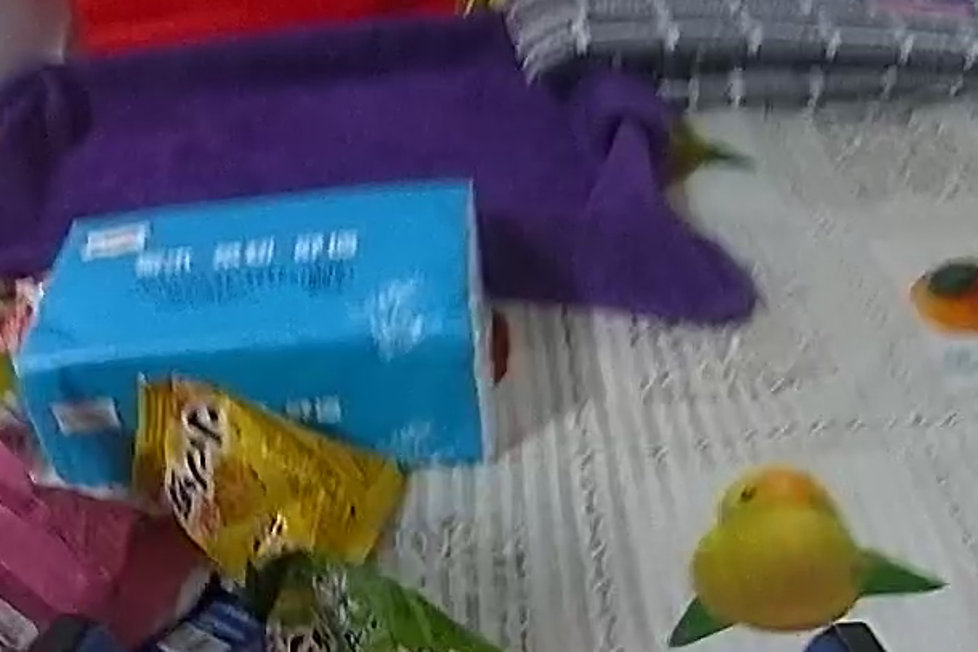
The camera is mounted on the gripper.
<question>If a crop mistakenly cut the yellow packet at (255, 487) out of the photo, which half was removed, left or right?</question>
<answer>left</answer>
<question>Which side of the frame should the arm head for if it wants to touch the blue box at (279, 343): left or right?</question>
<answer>left</answer>
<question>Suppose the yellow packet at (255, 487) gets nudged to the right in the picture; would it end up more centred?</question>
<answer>yes</answer>
